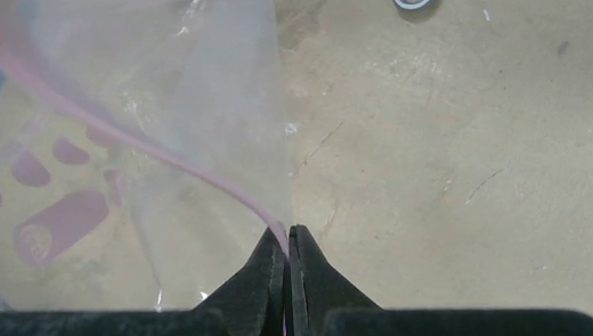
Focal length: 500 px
- Work out how far pixel (206, 193) is from the camera's viewpoint. Report lengths in cm.
- It's 38.6 centimetres away.
- Could you estimate how far pixel (364, 174) is from the camera? Report lengths in cm.
- Maybe 34.2 centimetres.
- What's the range from the camera to pixel (444, 175)? Report lengths in cm.
- Roughly 32.1 centimetres from the viewpoint.
- Estimate how far pixel (334, 201) lies from pixel (364, 174) in the physical scene. Report lengths in cm.
- roughly 2.7 centimetres
- How far apart, point to point, are pixel (413, 292) and pixel (437, 321)? Report lengths in cm.
- Best guess: 29.4 centimetres.
